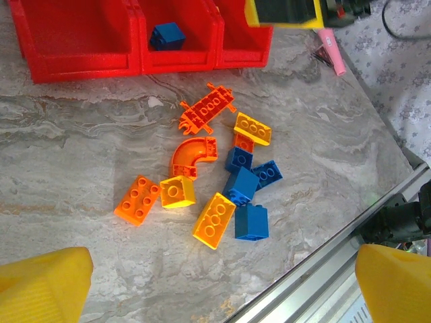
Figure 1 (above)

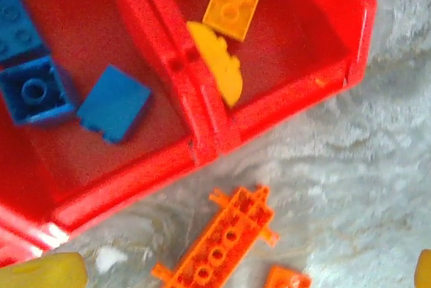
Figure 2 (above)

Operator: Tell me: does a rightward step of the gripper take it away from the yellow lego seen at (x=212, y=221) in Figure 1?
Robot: yes
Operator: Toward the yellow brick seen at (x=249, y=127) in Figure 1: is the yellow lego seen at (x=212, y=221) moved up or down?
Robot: up
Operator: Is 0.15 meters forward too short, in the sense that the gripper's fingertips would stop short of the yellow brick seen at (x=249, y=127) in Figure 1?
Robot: yes
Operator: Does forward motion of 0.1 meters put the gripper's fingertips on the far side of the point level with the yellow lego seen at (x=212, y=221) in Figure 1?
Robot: no
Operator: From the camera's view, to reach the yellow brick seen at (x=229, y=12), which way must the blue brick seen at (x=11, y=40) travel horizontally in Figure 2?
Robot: right
